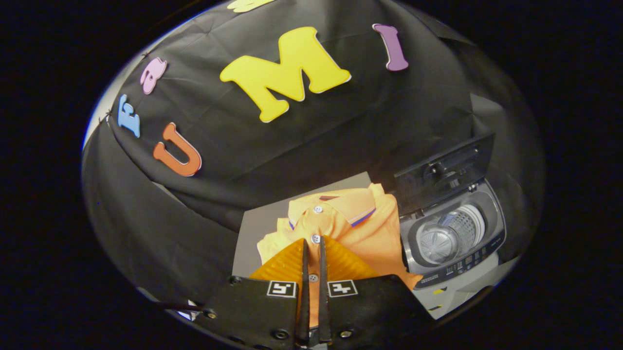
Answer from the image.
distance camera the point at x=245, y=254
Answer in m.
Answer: The point at x=245, y=254 sits about 0.343 meters away.
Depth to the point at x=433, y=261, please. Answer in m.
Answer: Estimated at 0.322 meters.
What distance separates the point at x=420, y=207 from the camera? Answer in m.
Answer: It's 0.425 meters away.
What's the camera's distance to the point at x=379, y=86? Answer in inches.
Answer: It's roughly 18.8 inches from the lens.
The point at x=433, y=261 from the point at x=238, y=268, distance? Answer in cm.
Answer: I get 55.8 centimeters.
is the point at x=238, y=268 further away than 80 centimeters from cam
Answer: No.
